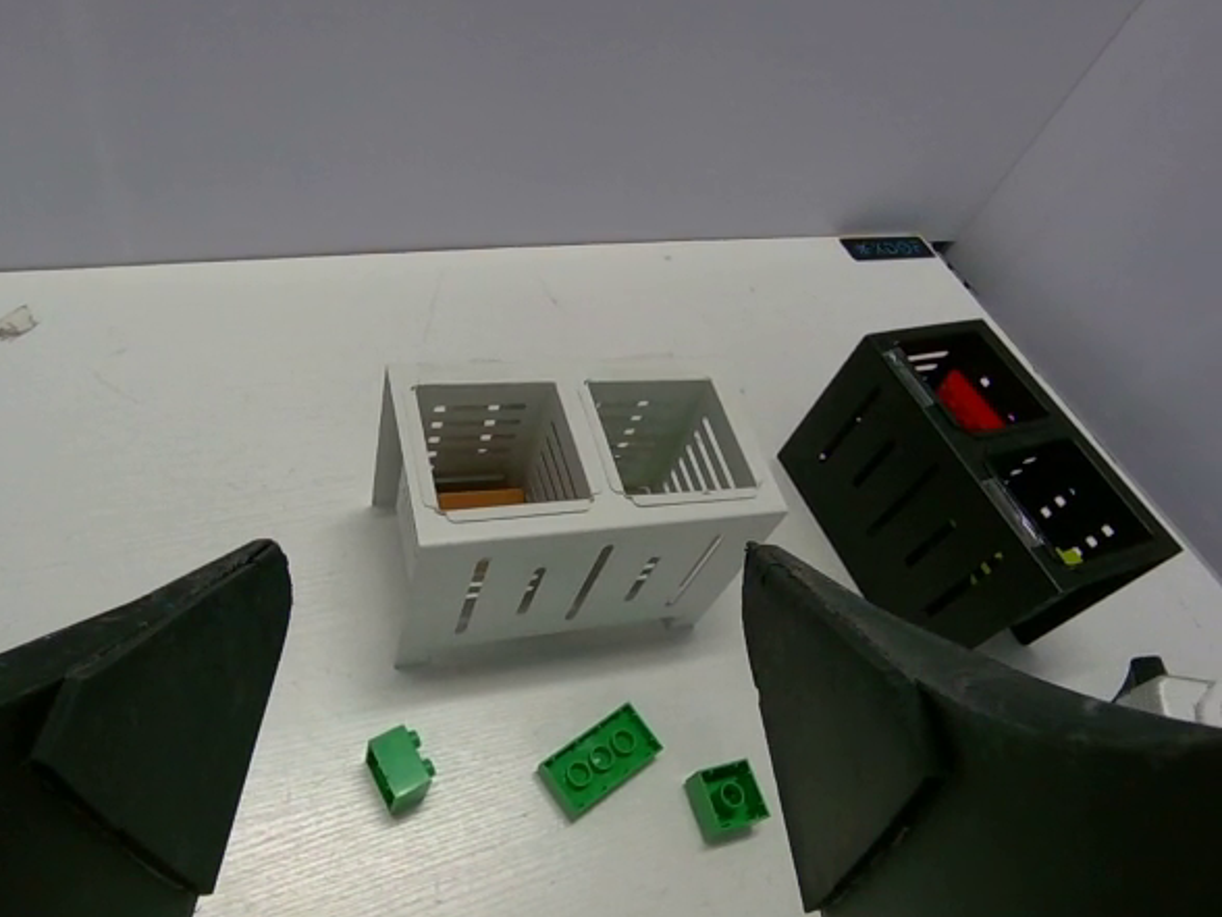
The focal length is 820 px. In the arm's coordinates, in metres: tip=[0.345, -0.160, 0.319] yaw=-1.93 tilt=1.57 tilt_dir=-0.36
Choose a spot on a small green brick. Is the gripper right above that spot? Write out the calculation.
Small green brick: pixel (620, 747)
Going straight down, the gripper lands at: (372, 909)
Error right in the image ≈ 0.122 m
Error up in the image ≈ 0.084 m
Image right, in the arm's axes = (cos(yaw), sin(yaw)) = (cos(-1.93), sin(-1.93)) = (-0.352, -0.936)
Image up, in the arm's axes = (-sin(yaw), cos(yaw)) = (0.936, -0.352)
Move = error right · image right + error up · image up = 0.122 · (-0.352, -0.936) + 0.084 · (0.936, -0.352) = (0.036, -0.144) m
New position = tip + move = (0.345, -0.160) + (0.036, -0.144) = (0.381, -0.304) m
Distance to move = √(0.036² + (-0.144)²) = 0.148 m
Lined up (within 0.02 m)? 0.148 ≥ 0.02, so no
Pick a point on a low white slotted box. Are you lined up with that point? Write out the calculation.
Low white slotted box: pixel (636, 466)
Going straight down, the gripper lands at: (372, 909)
Error right in the image ≈ 0.125 m
Error up in the image ≈ 0.241 m
Image right, in the arm's axes = (cos(yaw), sin(yaw)) = (cos(-1.93), sin(-1.93)) = (-0.352, -0.936)
Image up, in the arm's axes = (-sin(yaw), cos(yaw)) = (0.936, -0.352)
Move = error right · image right + error up · image up = 0.125 · (-0.352, -0.936) + 0.241 · (0.936, -0.352) = (0.182, -0.202) m
New position = tip + move = (0.345, -0.160) + (0.182, -0.202) = (0.527, -0.362) m
Distance to move = √(0.182² + (-0.202)²) = 0.272 m
Lined up (within 0.02 m)? 0.272 ≥ 0.02, so no
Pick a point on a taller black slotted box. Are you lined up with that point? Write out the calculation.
Taller black slotted box: pixel (975, 514)
Going straight down, the gripper lands at: (372, 909)
Error right in the image ≈ 0.303 m
Error up in the image ≈ 0.192 m
Image right, in the arm's axes = (cos(yaw), sin(yaw)) = (cos(-1.93), sin(-1.93)) = (-0.352, -0.936)
Image up, in the arm's axes = (-sin(yaw), cos(yaw)) = (0.936, -0.352)
Move = error right · image right + error up · image up = 0.303 · (-0.352, -0.936) + 0.192 · (0.936, -0.352) = (0.073, -0.351) m
New position = tip + move = (0.345, -0.160) + (0.073, -0.351) = (0.418, -0.511) m
Distance to move = √(0.073² + (-0.351)²) = 0.359 m
Lined up (within 0.02 m)? 0.359 ≥ 0.02, so no
